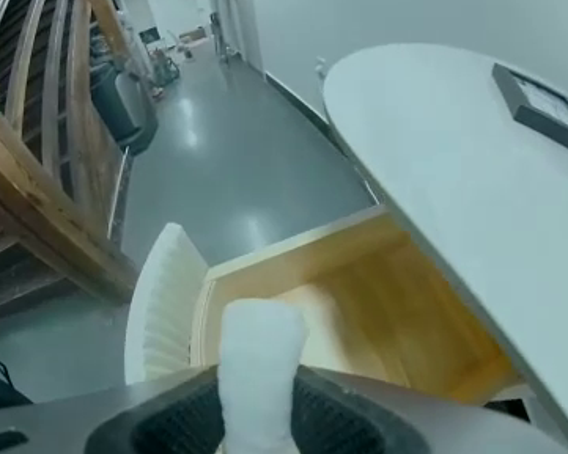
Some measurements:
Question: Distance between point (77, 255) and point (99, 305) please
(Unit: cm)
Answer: 43.6 cm

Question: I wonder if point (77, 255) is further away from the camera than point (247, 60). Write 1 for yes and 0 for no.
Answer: 0

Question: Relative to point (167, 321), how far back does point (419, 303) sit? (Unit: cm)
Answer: By about 12.5 cm.

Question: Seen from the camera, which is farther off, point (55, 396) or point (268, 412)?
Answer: That's point (55, 396).

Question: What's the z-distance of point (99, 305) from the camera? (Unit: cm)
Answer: Close to 87.6 cm.

